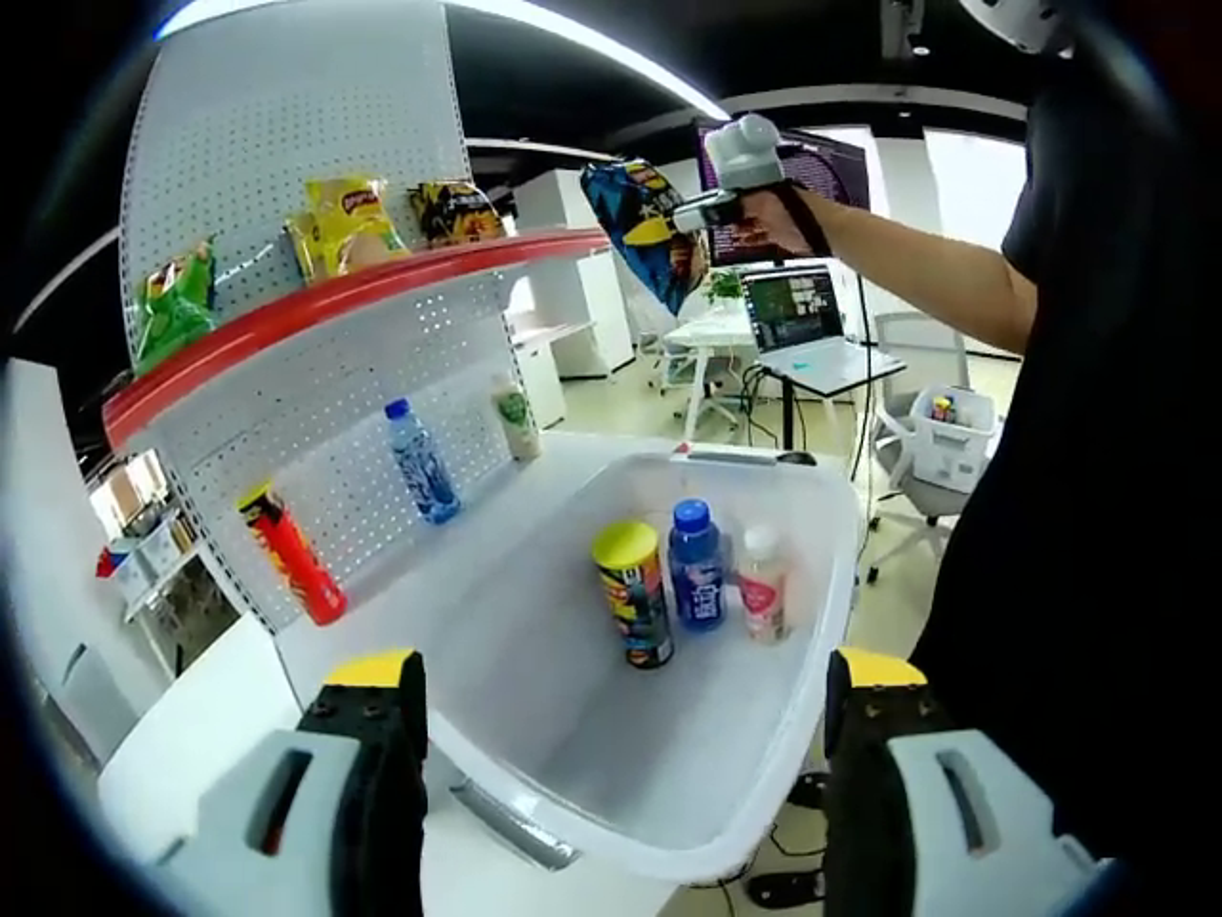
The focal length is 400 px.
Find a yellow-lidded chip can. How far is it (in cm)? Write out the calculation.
Pixel: (632, 593)
Edges: (606, 598), (662, 591)
Size in pixels = √((662 − 606)² + (598 − 591)²) = 56 px
Real size ≈ 6.2 cm
Distance from the camera = focal length × real size ÷ size in pixels = 400 × 6.2 ÷ 56 = 44.3 cm
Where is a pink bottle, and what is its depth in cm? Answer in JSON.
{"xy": [760, 581], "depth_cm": 41.7}
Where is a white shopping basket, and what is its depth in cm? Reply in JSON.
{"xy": [573, 707], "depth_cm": 43.6}
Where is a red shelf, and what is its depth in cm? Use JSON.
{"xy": [344, 297], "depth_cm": 27.2}
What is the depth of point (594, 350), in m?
4.430
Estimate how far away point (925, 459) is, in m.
1.022
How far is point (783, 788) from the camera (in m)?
0.151
